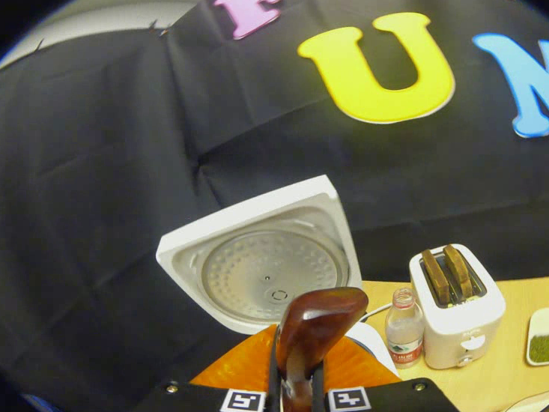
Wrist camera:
Q1. Find the depth of the white rice cooker at (x=256, y=258). Roughly is fine.
A1. Close to 28 centimeters.

Q2. Say the depth of the surface at (x=419, y=223). Roughly is fine.
A2. It's about 51 centimeters away.

Q3. Can you tell how far the surface at (x=407, y=332) is from the camera? Roughly is fine.
A3. That's 26 centimeters.

Q4. Where along the depth axis is the surface at (x=126, y=80), counting from the camera? Roughly is fine.
A4. Maybe 71 centimeters.

Q5. Can you tell me which is farther away, the surface at (x=259, y=279) or the surface at (x=125, y=131)?
A5. I think the surface at (x=125, y=131).

Q6. Distance of the surface at (x=151, y=239) from camera < 60 centimeters? Yes or no?
A6. no

Q7. Camera-to-surface at (x=98, y=166) range? Roughly is fine.
A7. 72 centimeters.

